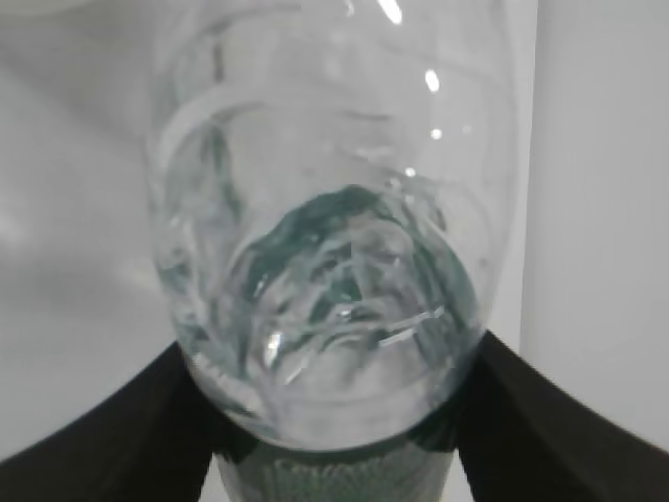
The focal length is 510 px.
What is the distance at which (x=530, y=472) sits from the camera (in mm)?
77

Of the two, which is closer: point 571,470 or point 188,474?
point 571,470

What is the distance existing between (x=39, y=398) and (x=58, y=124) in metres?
0.094

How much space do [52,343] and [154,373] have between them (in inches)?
4.27

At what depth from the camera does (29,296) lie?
0.172 metres

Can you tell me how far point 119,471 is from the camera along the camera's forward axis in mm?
65

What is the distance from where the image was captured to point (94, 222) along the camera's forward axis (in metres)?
0.190

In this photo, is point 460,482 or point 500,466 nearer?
point 500,466

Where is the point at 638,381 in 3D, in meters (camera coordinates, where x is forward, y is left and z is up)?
(0.364, -0.212, -0.105)

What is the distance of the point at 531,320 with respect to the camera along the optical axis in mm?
427

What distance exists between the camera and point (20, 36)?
175 mm

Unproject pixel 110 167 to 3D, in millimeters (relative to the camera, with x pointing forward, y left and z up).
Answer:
(195, 86, 24)

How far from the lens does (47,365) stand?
0.175 m

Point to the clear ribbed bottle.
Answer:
(335,209)

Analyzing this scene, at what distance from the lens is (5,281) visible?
0.167m

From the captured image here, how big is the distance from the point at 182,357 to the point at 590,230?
39.1 centimetres

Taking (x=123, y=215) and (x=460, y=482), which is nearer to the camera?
(x=123, y=215)

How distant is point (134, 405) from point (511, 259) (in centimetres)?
41.2
